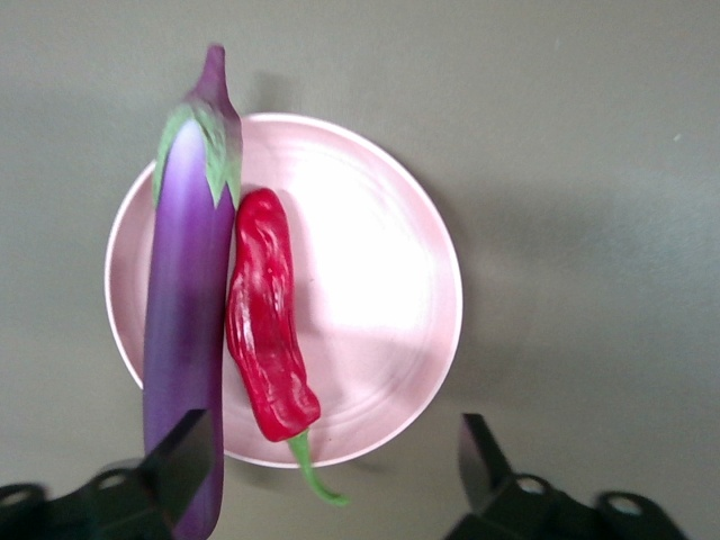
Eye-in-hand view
How far do the fingertips need to slide left or right to match up with the red chili pepper at x=264, y=326? [mm] Positive means right. Answer none if you can't see it.
Answer: -41
is there a purple eggplant here
Answer: Yep
